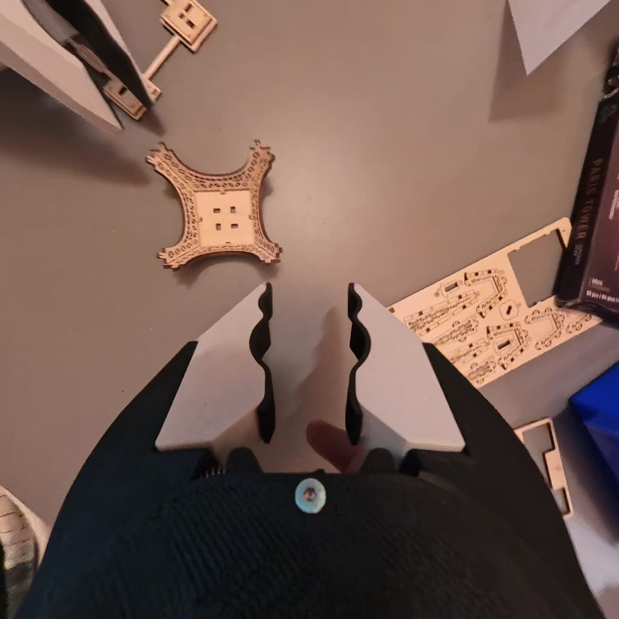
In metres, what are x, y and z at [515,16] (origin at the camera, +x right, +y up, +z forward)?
(0.142, 0.202, 0.185)

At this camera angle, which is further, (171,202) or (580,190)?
(580,190)

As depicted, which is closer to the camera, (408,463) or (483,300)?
(408,463)

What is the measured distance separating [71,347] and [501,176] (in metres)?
0.335

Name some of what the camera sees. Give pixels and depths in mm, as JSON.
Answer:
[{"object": "grey table", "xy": [371, 129], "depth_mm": 192}]

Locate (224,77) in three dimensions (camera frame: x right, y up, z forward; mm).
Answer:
(-57, 156, 181)

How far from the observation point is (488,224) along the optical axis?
0.673 ft

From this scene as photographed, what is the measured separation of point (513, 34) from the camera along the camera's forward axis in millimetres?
196

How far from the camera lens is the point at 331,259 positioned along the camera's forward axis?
196 millimetres

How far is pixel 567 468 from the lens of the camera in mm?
225

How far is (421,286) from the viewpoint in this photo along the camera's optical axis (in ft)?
0.669

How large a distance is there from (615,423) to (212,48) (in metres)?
0.369

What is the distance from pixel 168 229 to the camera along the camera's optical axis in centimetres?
18.5

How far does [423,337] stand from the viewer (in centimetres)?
20.4

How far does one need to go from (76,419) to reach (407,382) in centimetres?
22.7

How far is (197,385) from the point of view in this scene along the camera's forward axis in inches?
3.00

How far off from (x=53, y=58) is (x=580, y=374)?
0.385m

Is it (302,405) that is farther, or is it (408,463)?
(302,405)
